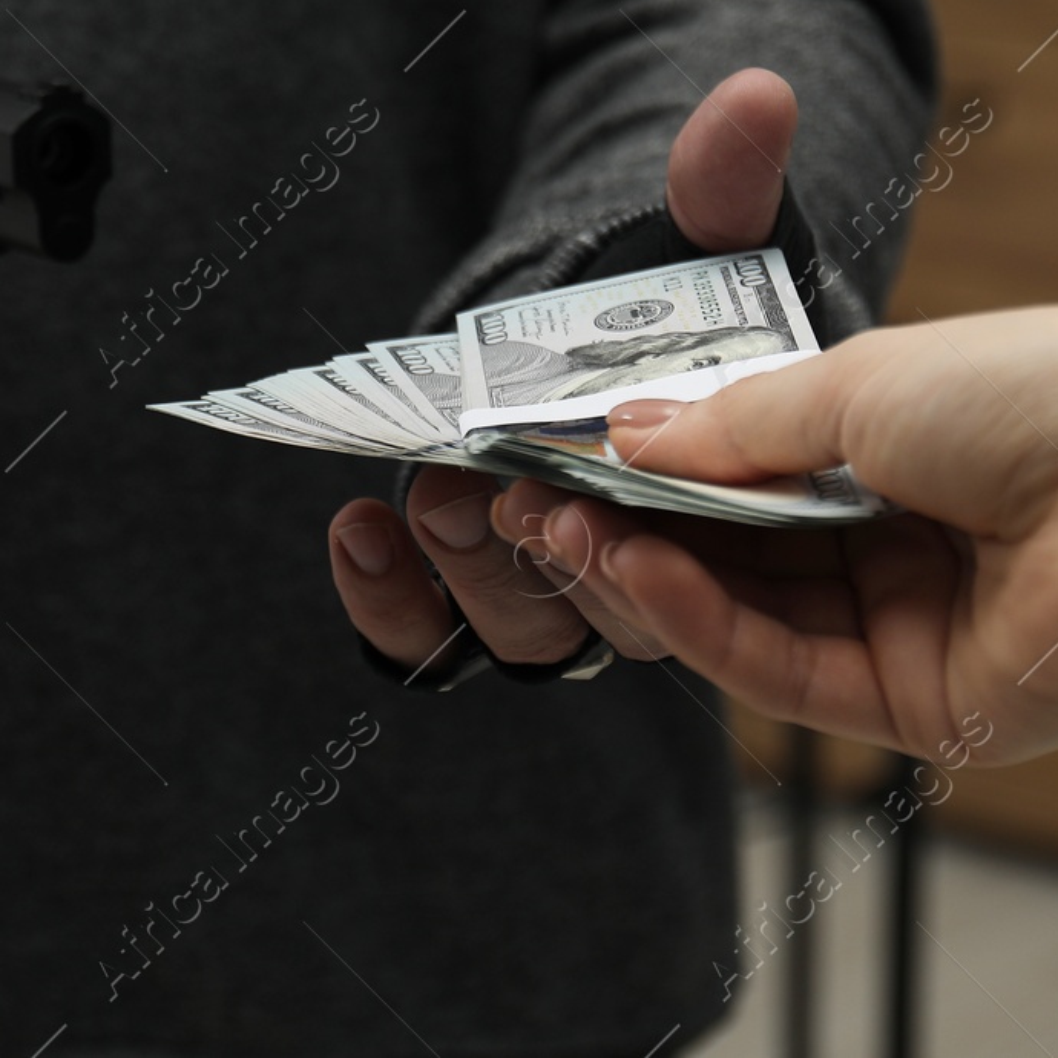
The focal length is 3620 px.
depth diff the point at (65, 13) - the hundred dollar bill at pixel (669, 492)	19 centimeters
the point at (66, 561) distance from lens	101 centimeters
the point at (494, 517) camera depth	85 centimeters
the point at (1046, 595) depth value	80 centimeters
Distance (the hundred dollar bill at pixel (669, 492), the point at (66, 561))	25 centimeters
